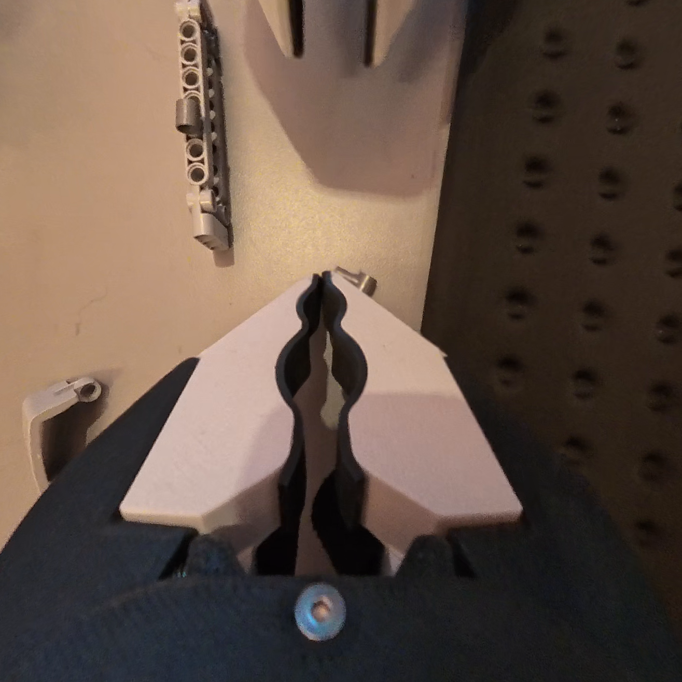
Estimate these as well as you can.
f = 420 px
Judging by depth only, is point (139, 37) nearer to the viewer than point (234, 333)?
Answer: no
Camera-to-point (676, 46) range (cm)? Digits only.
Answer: 13.6
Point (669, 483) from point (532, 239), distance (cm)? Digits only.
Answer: 8.7
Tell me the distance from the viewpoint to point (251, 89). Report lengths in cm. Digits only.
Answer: 15.4
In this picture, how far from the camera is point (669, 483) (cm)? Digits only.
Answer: 13.7
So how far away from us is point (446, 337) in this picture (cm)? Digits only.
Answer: 14.3
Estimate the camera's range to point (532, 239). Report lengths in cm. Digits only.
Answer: 13.7
